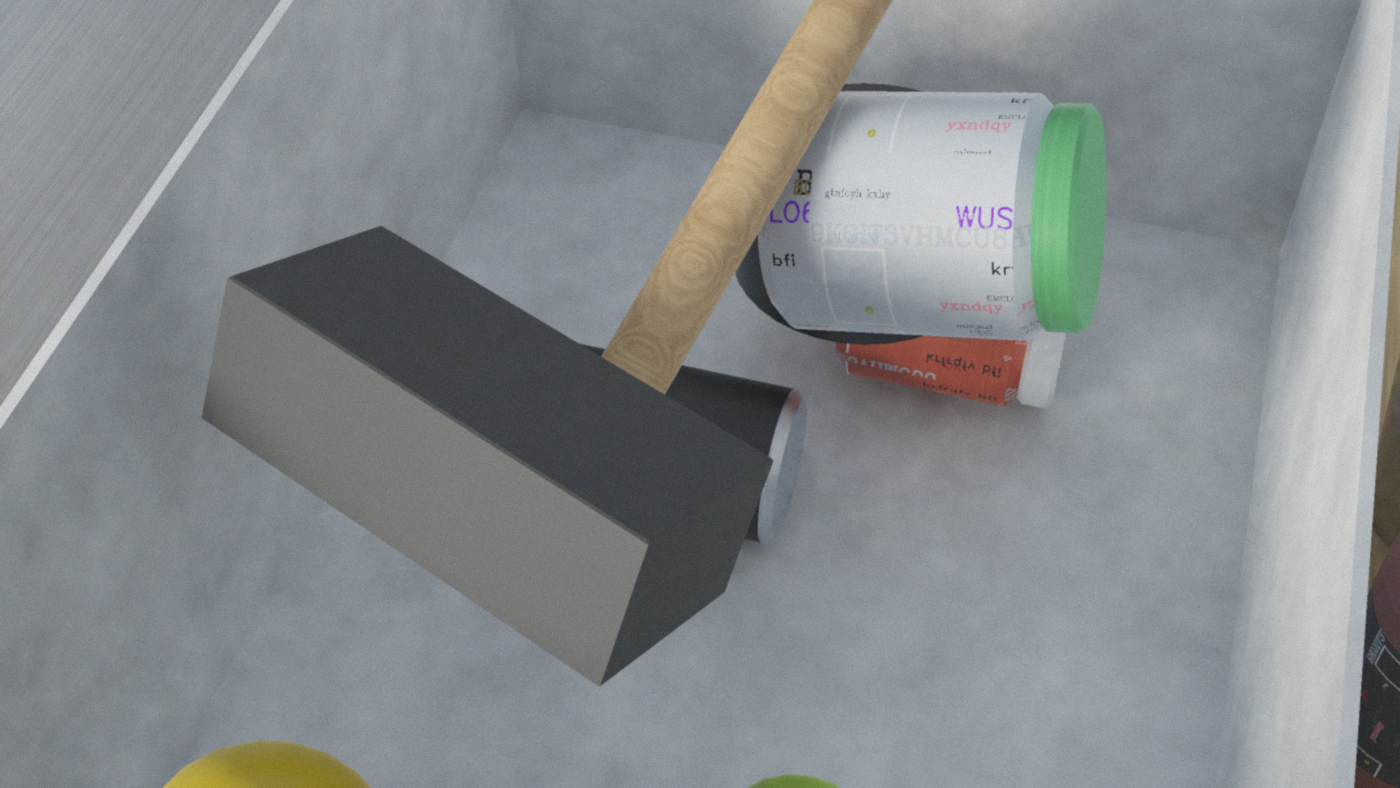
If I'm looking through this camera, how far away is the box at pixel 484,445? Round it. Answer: around 53 cm
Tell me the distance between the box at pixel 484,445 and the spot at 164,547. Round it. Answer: around 19 cm
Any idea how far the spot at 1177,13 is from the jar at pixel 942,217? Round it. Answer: around 24 cm
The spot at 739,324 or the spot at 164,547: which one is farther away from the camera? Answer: the spot at 739,324
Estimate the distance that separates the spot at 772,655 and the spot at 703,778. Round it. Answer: around 6 cm
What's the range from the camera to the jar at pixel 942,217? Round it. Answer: around 63 cm
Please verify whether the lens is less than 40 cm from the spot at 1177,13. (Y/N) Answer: N
